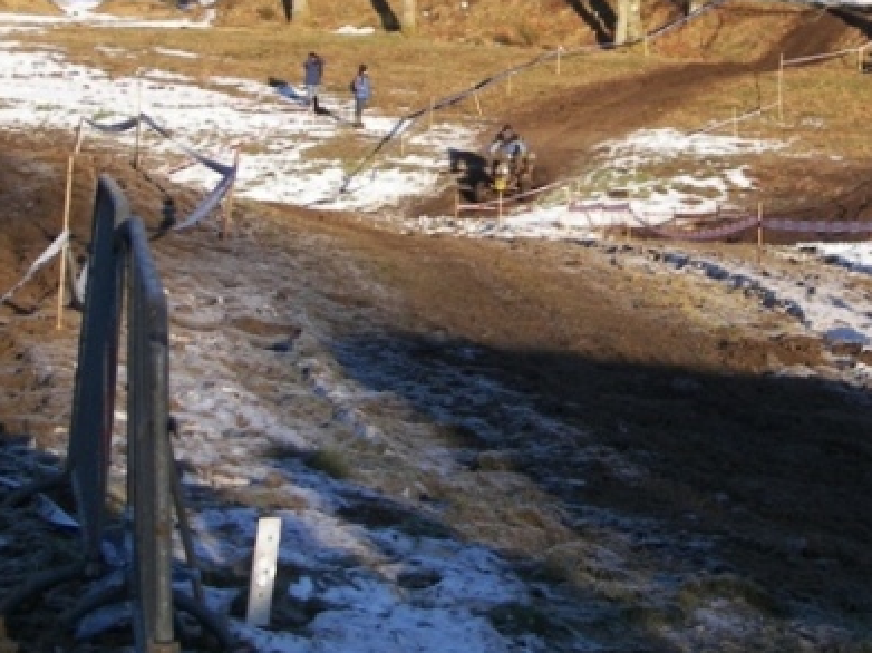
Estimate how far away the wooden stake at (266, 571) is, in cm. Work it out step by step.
Opposite edges: (270, 515), (256, 627)
Real size ≈ 31.1 cm
Size in the image = √((270 − 256)² + (627 − 515)²) = 113 px
Focal length ≈ 4000 px
Depth = focal length × real size / size in the image = 4000 × 31.1 / 113 = 1100.9 cm
